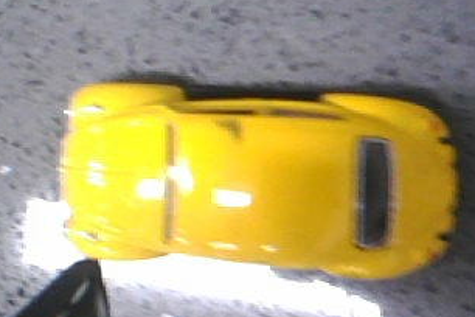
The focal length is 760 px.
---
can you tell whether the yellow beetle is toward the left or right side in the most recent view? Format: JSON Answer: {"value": "right"}
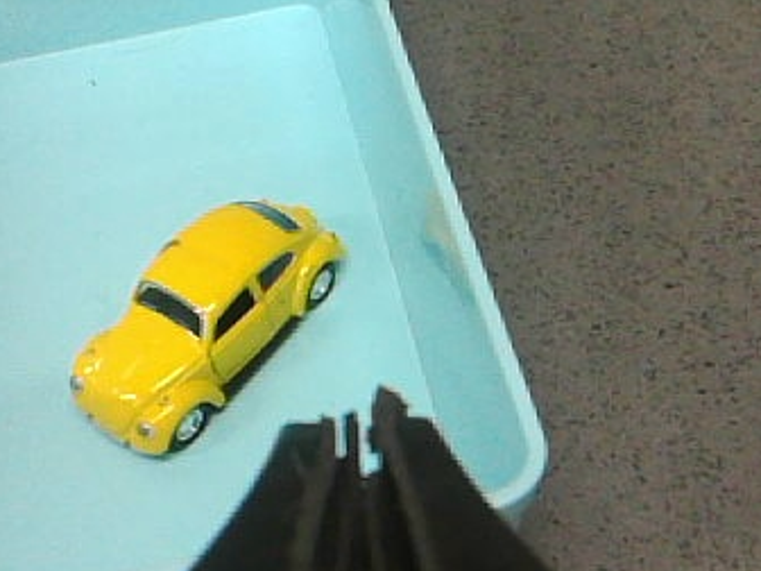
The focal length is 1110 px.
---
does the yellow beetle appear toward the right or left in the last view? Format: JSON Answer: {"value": "left"}
